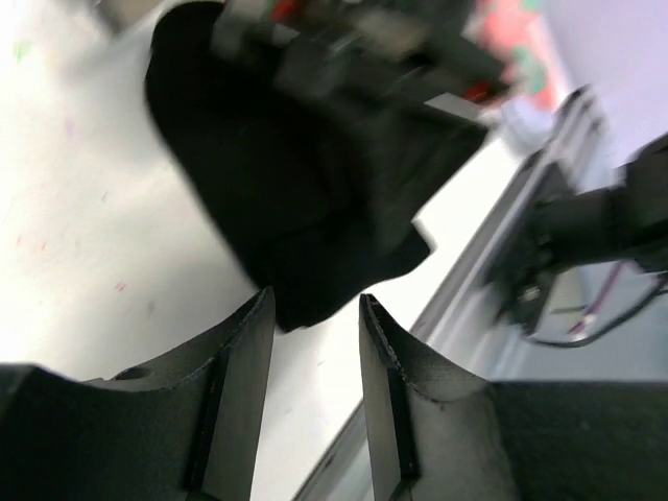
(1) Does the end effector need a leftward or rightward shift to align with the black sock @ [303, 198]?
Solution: left
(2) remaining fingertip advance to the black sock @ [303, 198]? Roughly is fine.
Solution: roughly 8 cm
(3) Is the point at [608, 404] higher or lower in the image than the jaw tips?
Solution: lower
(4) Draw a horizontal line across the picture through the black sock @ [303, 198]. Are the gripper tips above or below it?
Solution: below
